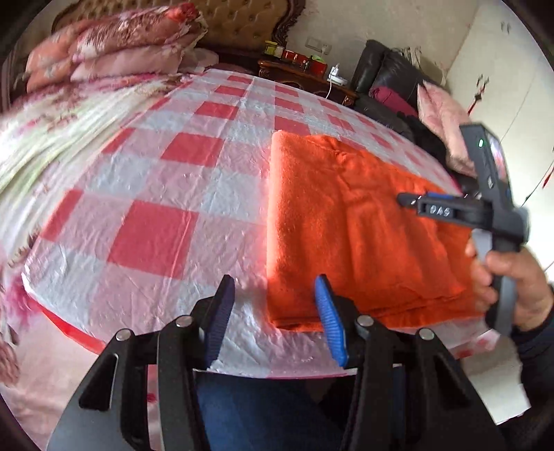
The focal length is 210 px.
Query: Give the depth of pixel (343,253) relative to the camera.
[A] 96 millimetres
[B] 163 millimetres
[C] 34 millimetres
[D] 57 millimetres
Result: B
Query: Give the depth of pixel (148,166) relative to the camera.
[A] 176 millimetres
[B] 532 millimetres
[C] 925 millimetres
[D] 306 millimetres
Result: A
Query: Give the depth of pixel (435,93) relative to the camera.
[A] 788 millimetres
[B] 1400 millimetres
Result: A
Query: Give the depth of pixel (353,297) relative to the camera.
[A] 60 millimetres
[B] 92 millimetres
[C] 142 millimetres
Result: C
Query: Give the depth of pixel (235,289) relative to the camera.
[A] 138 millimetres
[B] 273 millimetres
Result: A
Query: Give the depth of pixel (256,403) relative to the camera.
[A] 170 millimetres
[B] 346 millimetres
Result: A
